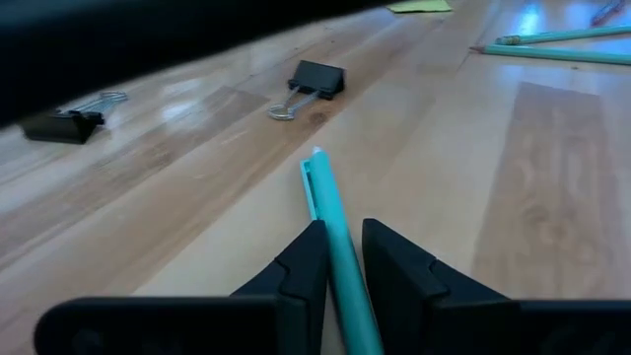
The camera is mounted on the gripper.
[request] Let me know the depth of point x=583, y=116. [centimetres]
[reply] 15.1 centimetres
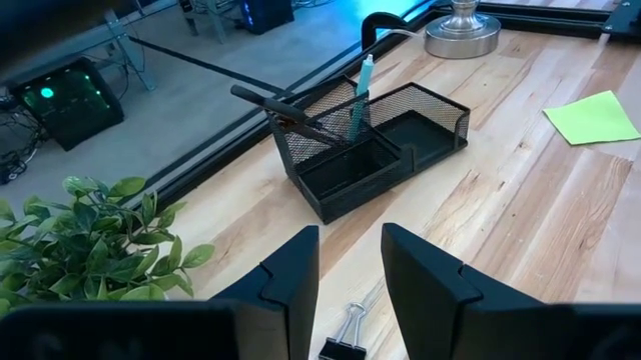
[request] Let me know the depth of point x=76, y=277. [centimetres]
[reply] 21.8 centimetres
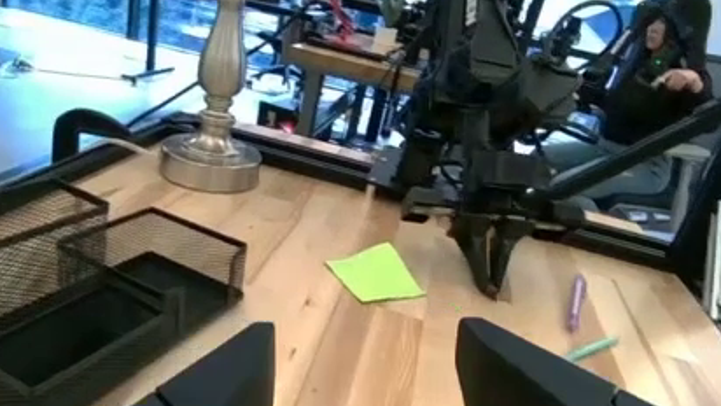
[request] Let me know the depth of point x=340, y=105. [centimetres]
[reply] 294.2 centimetres
